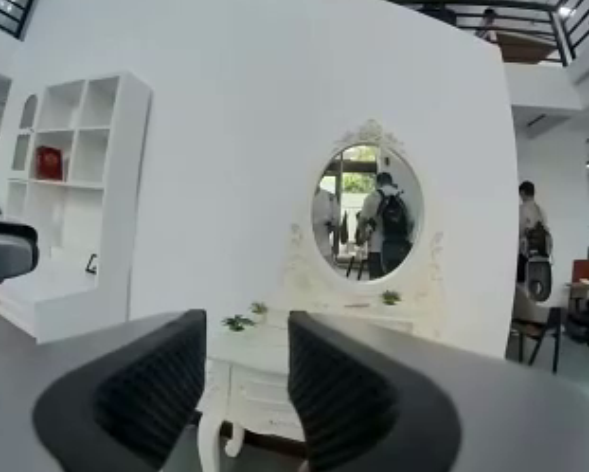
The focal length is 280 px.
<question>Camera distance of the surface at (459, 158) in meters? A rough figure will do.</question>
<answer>1.1 meters</answer>
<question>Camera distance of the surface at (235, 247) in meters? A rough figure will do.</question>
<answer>1.4 meters</answer>
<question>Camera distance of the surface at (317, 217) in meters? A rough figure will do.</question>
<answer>1.2 meters</answer>
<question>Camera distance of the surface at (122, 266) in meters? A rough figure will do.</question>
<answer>1.4 meters</answer>
